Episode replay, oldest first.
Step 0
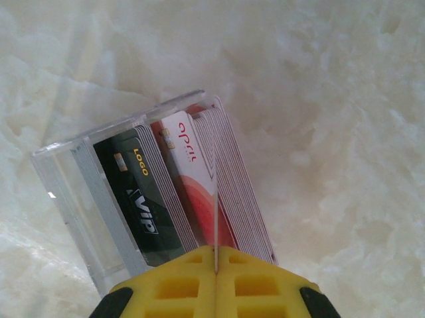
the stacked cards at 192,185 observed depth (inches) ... 5.3
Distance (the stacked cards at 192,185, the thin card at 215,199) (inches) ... 0.7
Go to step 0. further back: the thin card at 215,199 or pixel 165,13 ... pixel 165,13
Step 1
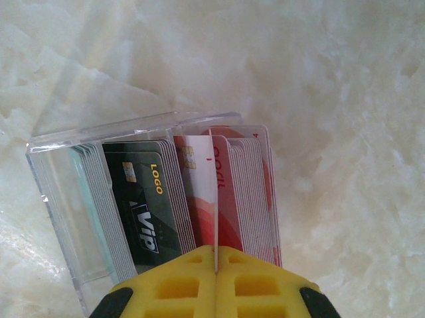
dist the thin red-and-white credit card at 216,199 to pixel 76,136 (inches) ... 4.2
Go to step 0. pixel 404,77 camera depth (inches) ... 8.6
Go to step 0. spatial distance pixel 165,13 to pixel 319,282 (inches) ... 10.0
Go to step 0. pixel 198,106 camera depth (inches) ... 4.8
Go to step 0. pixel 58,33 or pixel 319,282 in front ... pixel 58,33
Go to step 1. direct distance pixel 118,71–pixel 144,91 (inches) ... 0.8
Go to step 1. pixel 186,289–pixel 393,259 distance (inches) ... 10.5
